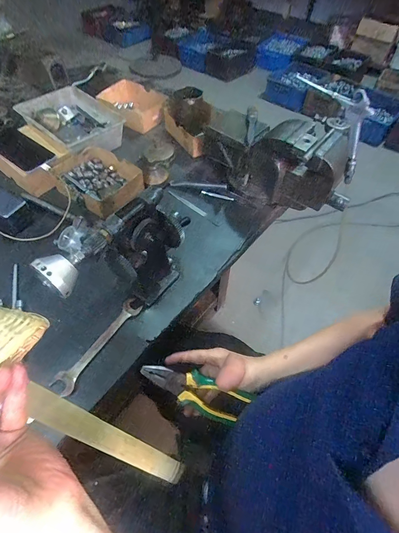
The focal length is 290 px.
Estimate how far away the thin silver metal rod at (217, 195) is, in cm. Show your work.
Edges: (200, 191), (234, 199)
Physical size parallel to the image plane ≈ 8.0 cm
Size in pixels = √((234 − 200)² + (199 − 191)²) = 35 px
Distance from the camera = focal length × physical size / size in pixels = 290 × 8.0 / 35 = 66.3 cm
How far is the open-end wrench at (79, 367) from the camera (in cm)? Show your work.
Edges: (136, 298), (56, 392)
Physical size parallel to the image plane ≈ 19.2 cm
Size in pixels = √((136 − 56)² + (392 − 298)²) = 123 px
Distance from the camera = focal length × physical size / size in pixels = 290 × 19.2 / 123 = 45.3 cm
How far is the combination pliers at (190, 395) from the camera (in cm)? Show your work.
Edges: (141, 368), (241, 411)
Physical size parallel to the image plane ≈ 16.7 cm
Size in pixels = √((241 − 141)² + (411 − 368)²) = 109 px
Distance from the camera = focal length × physical size / size in pixels = 290 × 16.7 / 109 = 44.4 cm
